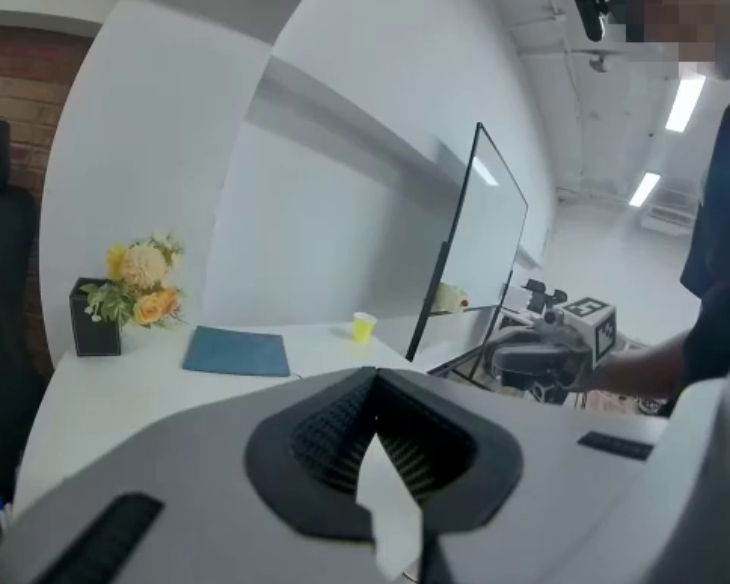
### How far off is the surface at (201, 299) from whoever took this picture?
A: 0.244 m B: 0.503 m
B: 0.503 m

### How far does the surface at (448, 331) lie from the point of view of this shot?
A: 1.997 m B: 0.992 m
A: 1.997 m

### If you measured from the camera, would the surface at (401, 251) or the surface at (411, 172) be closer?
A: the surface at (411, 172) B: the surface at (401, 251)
A: the surface at (411, 172)

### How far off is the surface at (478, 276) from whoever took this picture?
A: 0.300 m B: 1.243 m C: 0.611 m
B: 1.243 m

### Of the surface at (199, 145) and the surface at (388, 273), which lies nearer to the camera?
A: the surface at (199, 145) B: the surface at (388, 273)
A: the surface at (199, 145)

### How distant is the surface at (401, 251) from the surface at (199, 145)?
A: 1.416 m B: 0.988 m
B: 0.988 m

